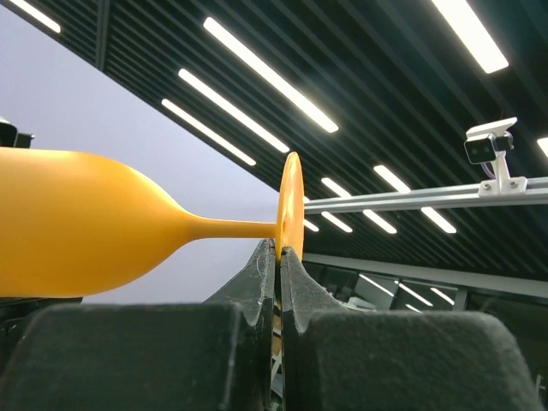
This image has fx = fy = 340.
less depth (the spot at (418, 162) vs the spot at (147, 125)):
spot at (147, 125)
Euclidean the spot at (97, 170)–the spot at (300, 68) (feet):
7
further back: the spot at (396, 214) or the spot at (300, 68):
spot at (396, 214)
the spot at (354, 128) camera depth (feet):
8
